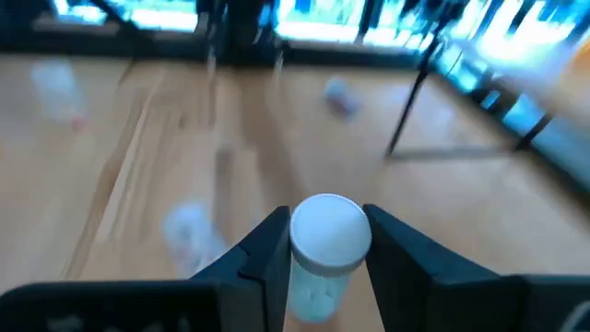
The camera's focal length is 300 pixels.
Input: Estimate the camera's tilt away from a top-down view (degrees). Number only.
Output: 49
